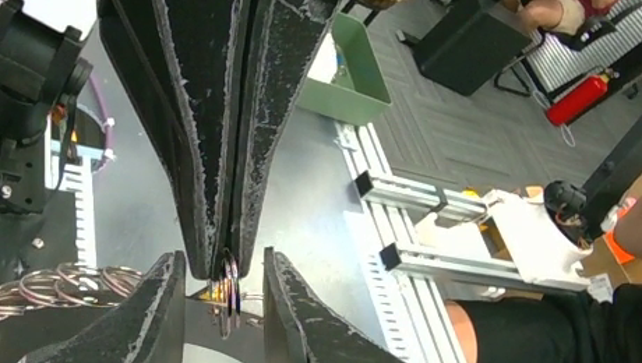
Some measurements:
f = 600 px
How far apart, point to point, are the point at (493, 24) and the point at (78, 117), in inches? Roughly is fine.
117
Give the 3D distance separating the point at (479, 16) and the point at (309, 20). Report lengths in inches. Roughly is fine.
129
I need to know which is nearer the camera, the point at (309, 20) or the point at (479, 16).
point at (309, 20)
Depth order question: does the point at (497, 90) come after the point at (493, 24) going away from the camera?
Yes.
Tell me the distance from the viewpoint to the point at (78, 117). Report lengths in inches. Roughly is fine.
24
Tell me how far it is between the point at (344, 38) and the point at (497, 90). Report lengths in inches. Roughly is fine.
122
